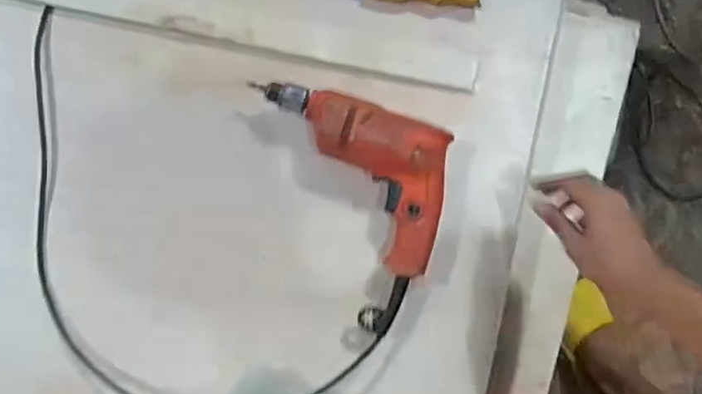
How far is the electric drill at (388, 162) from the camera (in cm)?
62.0
